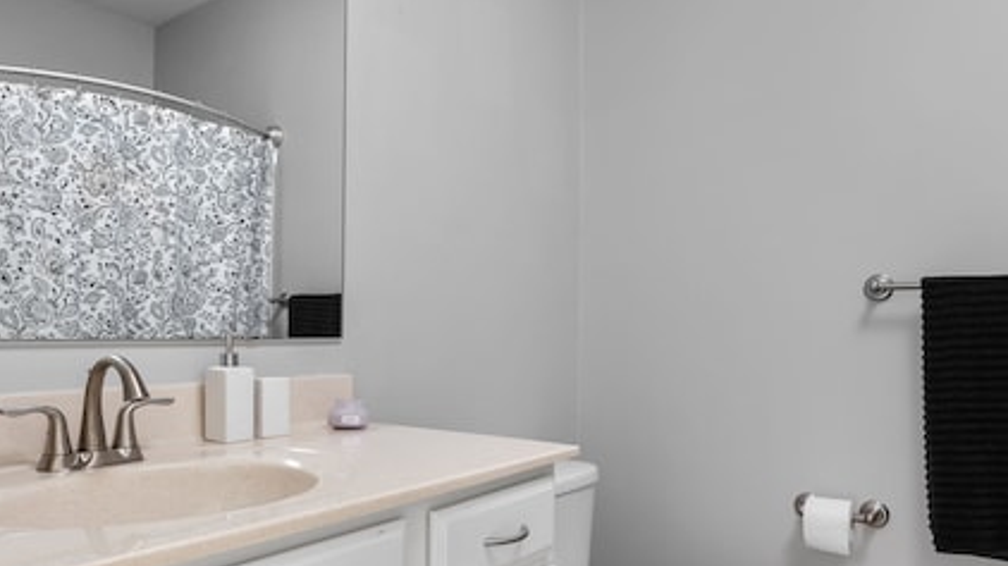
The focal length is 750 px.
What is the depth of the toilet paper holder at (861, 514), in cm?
189.5
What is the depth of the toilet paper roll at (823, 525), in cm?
188.6
